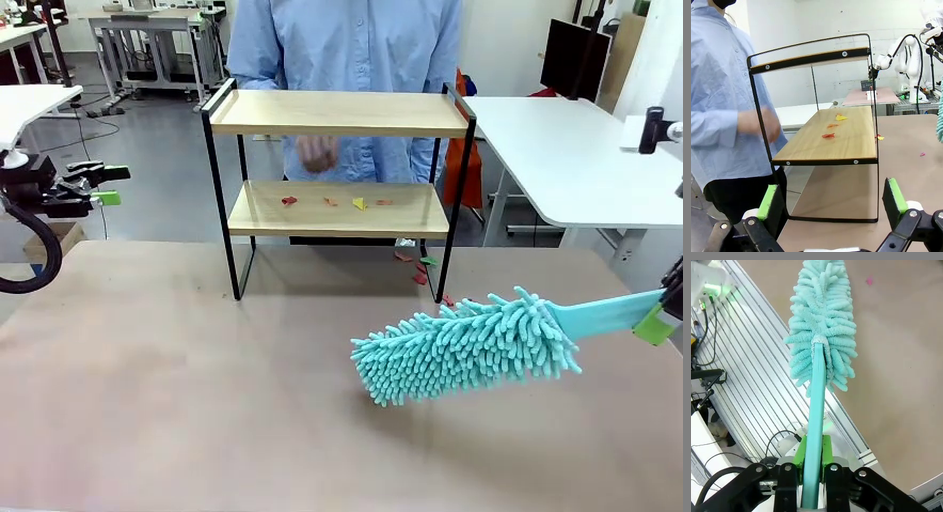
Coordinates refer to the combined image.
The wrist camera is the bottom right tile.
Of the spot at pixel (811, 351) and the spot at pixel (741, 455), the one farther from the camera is the spot at pixel (741, 455).
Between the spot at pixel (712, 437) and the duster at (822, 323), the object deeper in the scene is the spot at pixel (712, 437).
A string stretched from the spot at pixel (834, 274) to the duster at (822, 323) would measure 2.5 inches.
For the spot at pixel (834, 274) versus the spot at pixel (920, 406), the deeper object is the spot at pixel (920, 406).
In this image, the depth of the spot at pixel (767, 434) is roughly 26.6 inches.
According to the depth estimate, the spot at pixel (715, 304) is 24.8 inches from the camera.
